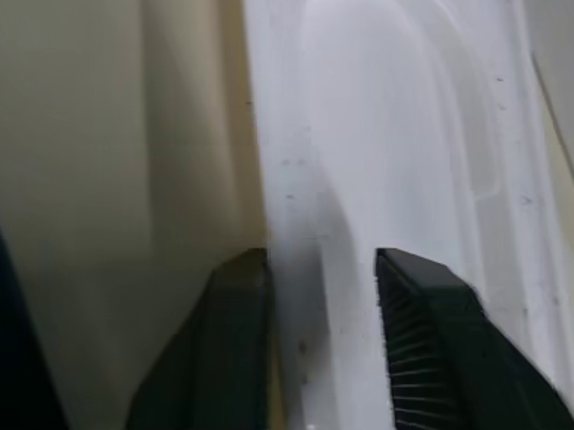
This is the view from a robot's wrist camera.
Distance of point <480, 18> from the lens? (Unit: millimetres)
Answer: Close to 156 mm.
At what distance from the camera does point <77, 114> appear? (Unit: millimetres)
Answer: It's roughly 91 mm from the lens.
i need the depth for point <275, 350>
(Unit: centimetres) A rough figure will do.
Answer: That's 9 cm.
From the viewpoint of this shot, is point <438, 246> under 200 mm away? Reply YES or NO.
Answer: YES
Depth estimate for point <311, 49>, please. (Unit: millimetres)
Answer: About 117 mm from the camera.
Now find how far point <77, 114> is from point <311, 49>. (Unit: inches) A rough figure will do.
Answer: About 2 in apart.
